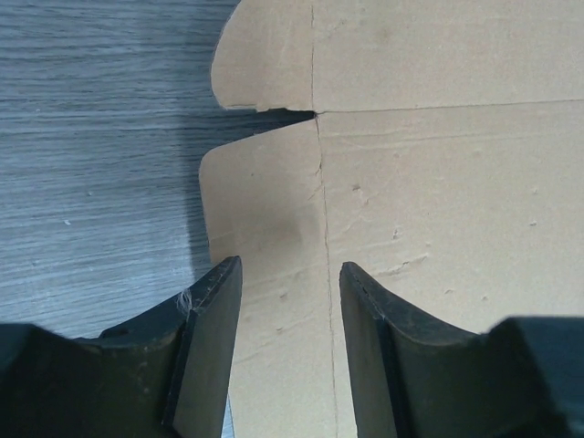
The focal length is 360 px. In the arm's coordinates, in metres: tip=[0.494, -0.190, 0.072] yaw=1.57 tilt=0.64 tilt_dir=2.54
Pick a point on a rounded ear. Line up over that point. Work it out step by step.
Rounded ear: at (262, 63)
Where the gripper would land: (265, 236)
Error right in the image ≈ 0.002 m
Error up in the image ≈ 0.077 m
Image right, in the arm's axes = (cos(yaw), sin(yaw)) = (cos(1.57), sin(1.57)) = (0.001, 1.000)
Image up, in the arm's axes = (-sin(yaw), cos(yaw)) = (-1.000, 0.001)
Move = error right * image right + error up * image up = 0.002 * (0.001, 1.000) + 0.077 * (-1.000, 0.001) = (-0.077, 0.002) m
Target = tip + move = (0.494, -0.190) + (-0.077, 0.002) = (0.417, -0.188) m
Distance to move = sqrt((-0.077)^2 + 0.002^2) = 0.077 m
Already lined up (within 0.02 m)? 0.077 >= 0.02, so no
